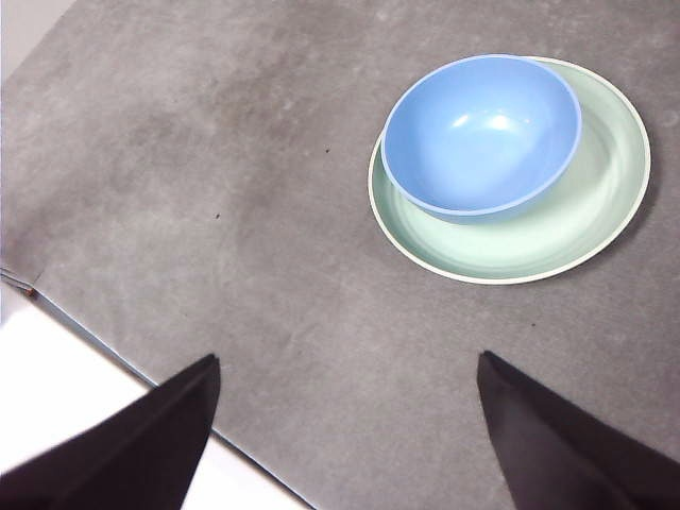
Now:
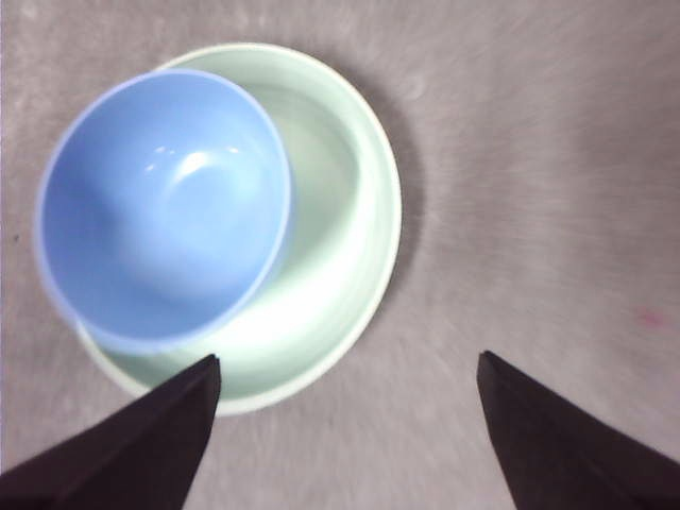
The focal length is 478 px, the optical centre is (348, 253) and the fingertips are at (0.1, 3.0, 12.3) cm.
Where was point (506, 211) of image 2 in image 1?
out of view
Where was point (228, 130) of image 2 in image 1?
[534, 105]
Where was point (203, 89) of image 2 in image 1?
[527, 73]
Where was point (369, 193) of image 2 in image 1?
[614, 180]
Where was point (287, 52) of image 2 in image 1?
[583, 69]
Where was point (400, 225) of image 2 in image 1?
[637, 207]
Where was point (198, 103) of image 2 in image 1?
[519, 83]
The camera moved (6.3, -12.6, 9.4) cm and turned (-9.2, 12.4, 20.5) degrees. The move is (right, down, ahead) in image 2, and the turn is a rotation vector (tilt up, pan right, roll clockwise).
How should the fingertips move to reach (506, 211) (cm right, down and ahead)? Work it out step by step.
In image 1: out of view, so can't triangulate
Depth: about 25.0 cm
Right of the camera = (x - centre x) * depth / focal length = (506 - 348) * 25.0 / 478 = 8.3 cm
Down from the camera = (y - centre y) * depth / focal length = (211 - 253) * 25.0 / 478 = -2.2 cm
From the fingertips = (right, down, depth) - fingertips = (8.3, -2.2, 25.0) - (0.1, 3.0, 12.3) = (8.2, -5.2, 12.7) cm
If I closed now, would that point be between the fingertips? no
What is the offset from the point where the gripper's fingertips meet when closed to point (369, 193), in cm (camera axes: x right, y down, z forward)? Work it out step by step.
In image 1: (614, 180)
Lens distortion: small
Without the rotation = (614, 180) rotated by (9.2, -12.4, -20.5) degrees = (450, 40)
Shift in y = 40 - 193 = -153 px
Pixels from centre = 40 - 253 = -213 px
Depth = (focal length * move down - pixels from centre * move ahead) / shift = (478 * (-12.6) - (-213) * 9.4) / (-153) = (-6022.8 - (-2002.2)) / (-153) = -4020.6 / (-153) = 26.3 cm
Right of the camera = (x - centre x) * depth / focal length = (369 - 348) * 26.3 / 478 = 1.2 cm
Down from the camera = (y - centre y) * depth / focal length = (193 - 253) * 26.3 / 478 = -3.3 cm
From the fingertips = (right, down, depth) - fingertips = (1.2, -3.3, 26.3) - (0.1, 3.0, 12.3) = (1.1, -6.3, 14.0) cm
If I closed now, would that point be between the fingertips? no
